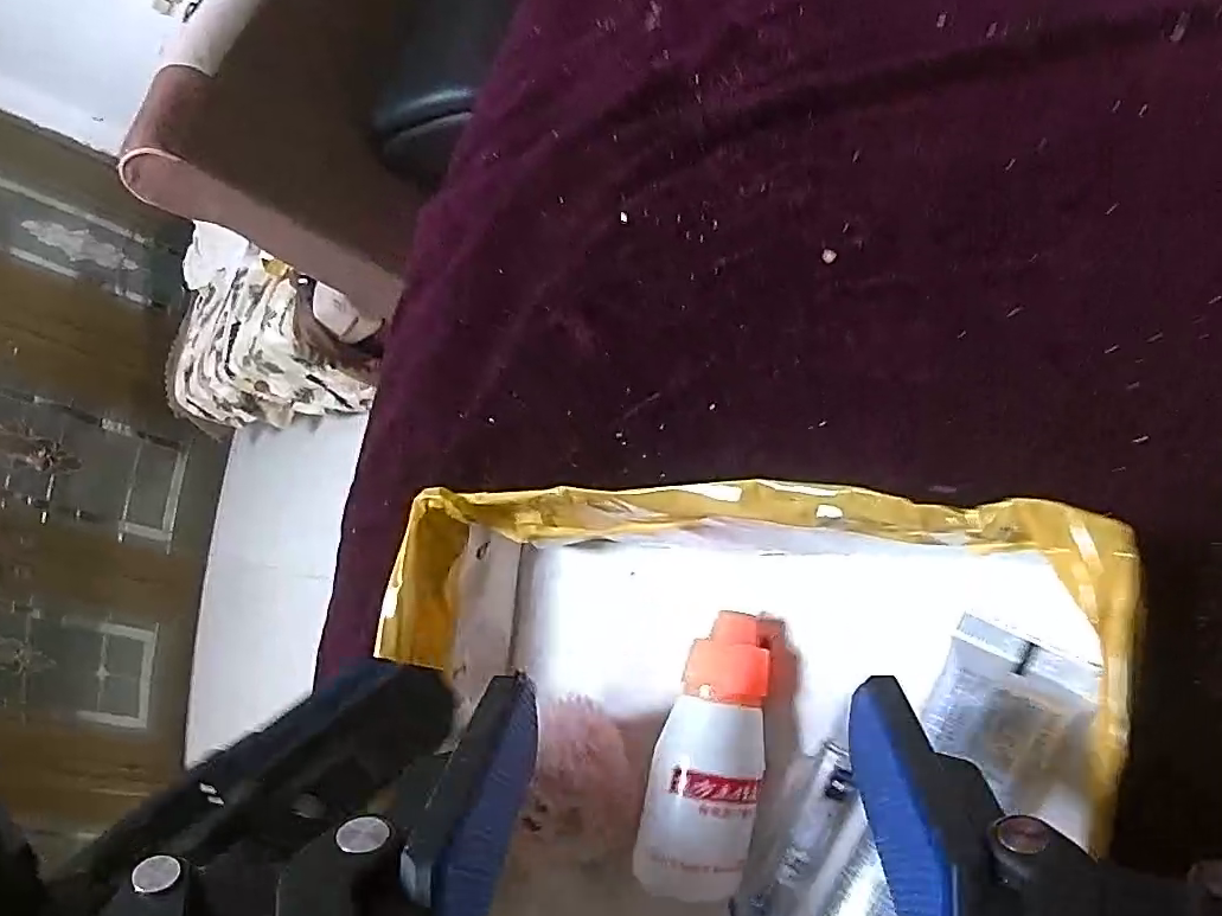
closer to viewer the fuzzy pink pom-pom at (581,794) vs the silver printed tube at (987,717): silver printed tube
the yellow-rimmed box at (1113,644) or the white bottle at (705,804) farther away: white bottle
the slim pen-like tube at (799,830) distance from viewpoint (cm): 15
